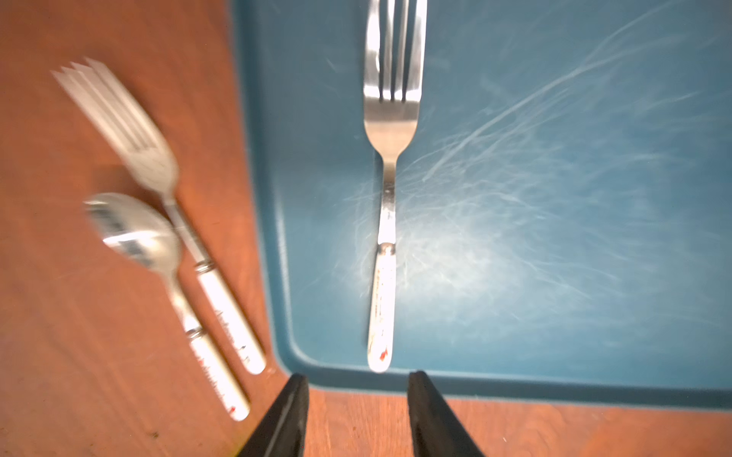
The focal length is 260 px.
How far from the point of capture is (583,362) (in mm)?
183

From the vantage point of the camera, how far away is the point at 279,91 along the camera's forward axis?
11.7 centimetres

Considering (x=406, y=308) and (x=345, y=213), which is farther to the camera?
(x=406, y=308)

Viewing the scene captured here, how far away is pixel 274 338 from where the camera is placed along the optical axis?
0.559ft

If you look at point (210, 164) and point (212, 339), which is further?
point (212, 339)

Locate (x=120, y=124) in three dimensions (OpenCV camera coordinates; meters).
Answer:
(-0.120, -0.049, 0.127)

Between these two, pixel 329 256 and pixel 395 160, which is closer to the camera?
pixel 395 160

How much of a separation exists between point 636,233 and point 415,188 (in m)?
0.124

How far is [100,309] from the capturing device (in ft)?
0.593

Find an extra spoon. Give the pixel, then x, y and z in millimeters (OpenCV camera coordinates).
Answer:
(135,233), at (-125, 2, 140)

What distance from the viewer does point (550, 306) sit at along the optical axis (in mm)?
162

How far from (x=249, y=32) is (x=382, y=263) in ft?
0.381

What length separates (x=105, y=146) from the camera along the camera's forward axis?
0.132m

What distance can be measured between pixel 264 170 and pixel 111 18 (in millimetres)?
84

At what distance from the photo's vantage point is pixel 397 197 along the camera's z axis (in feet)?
0.443

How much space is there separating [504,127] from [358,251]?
9.4 cm

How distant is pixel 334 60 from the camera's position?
0.111 meters

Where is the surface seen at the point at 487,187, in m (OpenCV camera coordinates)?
(0.064, -0.020, 0.131)
